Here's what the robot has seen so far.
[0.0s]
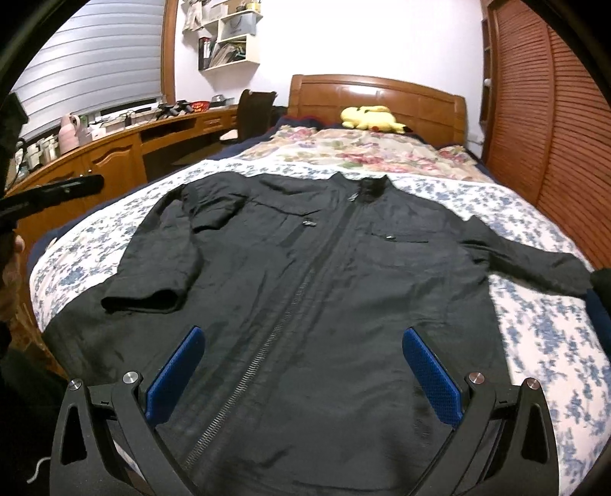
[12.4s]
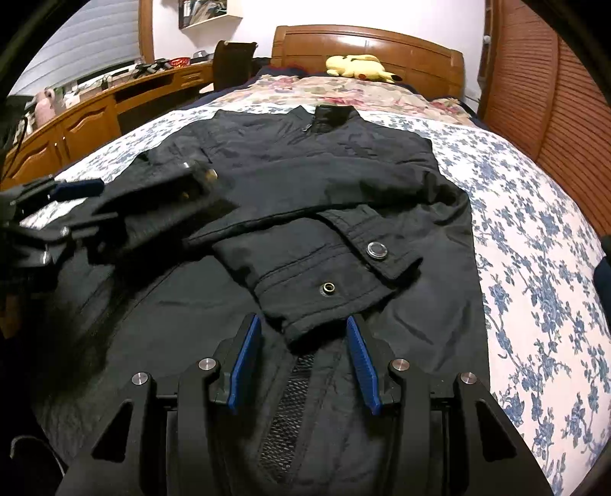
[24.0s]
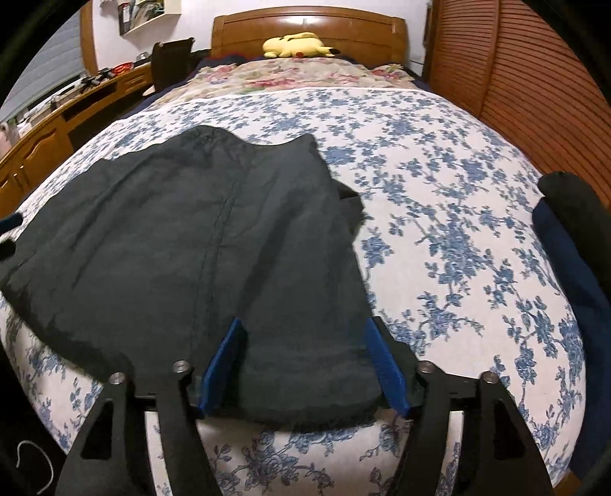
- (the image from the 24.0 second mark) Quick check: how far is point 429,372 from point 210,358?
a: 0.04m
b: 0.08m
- b: 0.08m
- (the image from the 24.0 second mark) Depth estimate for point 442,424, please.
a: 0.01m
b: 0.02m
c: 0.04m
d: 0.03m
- c: 0.04m
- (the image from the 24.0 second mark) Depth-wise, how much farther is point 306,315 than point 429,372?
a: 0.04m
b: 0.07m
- b: 0.07m
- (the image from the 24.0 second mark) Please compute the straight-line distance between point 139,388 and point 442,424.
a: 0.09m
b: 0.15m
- a: 0.09m
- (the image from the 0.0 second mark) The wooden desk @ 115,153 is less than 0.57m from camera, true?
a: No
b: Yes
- a: No
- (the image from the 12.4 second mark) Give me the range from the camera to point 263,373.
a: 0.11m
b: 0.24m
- a: 0.11m
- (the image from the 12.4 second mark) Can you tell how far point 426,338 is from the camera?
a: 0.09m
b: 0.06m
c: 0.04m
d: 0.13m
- d: 0.13m
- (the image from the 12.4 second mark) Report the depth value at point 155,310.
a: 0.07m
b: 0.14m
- b: 0.14m
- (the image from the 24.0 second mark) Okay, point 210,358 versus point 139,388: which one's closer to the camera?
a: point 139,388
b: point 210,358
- a: point 139,388
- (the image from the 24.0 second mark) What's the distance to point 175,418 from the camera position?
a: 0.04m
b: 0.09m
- a: 0.04m
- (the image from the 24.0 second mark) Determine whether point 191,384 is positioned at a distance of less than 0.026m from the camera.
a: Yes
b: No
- b: No
